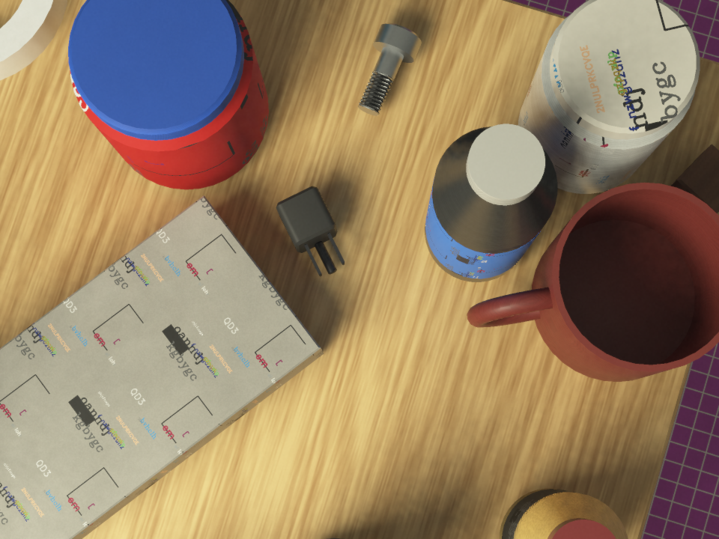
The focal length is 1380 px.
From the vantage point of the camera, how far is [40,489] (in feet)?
2.140

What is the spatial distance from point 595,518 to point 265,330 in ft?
0.588

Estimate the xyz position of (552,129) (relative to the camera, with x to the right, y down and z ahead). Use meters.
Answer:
(0.086, -0.063, 0.619)

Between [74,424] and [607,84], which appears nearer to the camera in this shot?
[607,84]

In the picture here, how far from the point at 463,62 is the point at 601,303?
143 mm

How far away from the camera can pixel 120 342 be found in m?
0.661

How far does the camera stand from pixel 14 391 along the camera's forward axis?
2.160 ft

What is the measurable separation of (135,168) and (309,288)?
0.106 meters

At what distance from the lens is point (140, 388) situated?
2.158 ft

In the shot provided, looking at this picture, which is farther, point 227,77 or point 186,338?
point 186,338

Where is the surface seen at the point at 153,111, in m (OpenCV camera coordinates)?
(-0.089, -0.068, 0.597)

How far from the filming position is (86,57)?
600 mm

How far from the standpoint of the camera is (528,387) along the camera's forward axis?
0.694 metres

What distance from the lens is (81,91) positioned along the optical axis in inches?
23.59

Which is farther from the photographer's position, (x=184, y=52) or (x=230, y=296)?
(x=230, y=296)

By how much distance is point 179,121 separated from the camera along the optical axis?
59.6 cm

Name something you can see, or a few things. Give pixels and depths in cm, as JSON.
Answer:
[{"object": "jar", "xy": [171, 86], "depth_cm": 59.8}, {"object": "mug", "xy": [624, 285], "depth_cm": 69.6}]

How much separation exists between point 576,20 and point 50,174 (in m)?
0.286
